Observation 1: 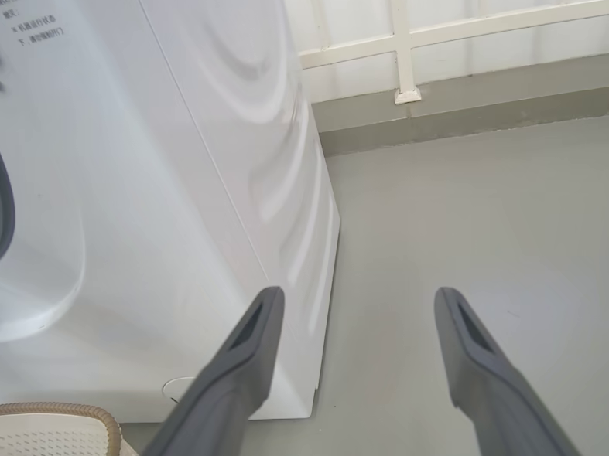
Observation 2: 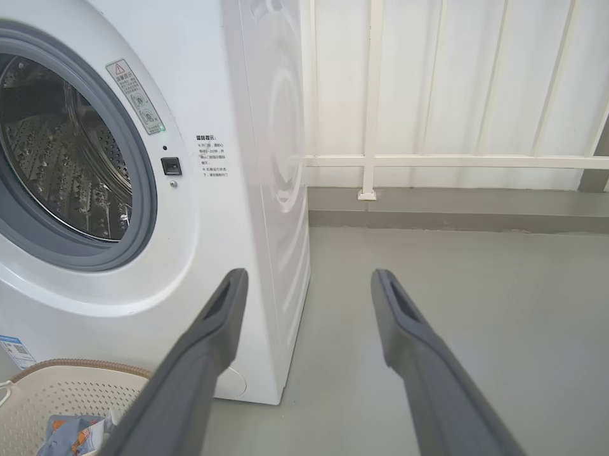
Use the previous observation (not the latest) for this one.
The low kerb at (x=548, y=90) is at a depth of 84.7 cm.
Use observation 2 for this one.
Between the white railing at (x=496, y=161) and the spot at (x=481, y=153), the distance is 5.7 cm.
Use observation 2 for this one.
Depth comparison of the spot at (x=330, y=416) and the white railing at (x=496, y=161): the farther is the white railing at (x=496, y=161).
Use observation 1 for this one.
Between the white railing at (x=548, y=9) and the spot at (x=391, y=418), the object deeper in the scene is the white railing at (x=548, y=9).
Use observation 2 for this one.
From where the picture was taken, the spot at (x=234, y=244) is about 38.2 cm away.
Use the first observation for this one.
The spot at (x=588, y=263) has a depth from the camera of 51.4 cm.
